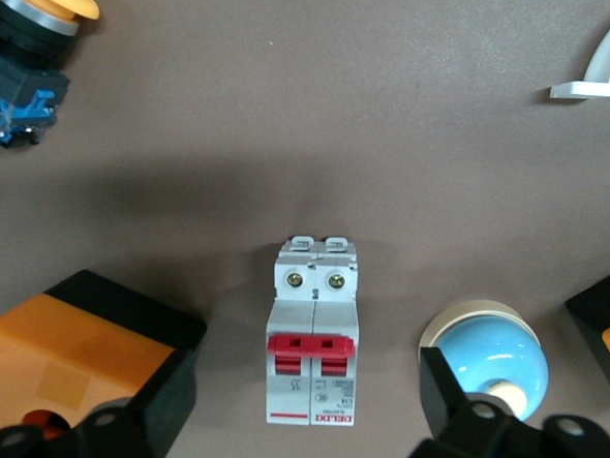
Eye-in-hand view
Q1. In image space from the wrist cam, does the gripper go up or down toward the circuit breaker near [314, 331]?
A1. up

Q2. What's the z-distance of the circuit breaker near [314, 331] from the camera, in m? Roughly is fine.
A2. 0.15

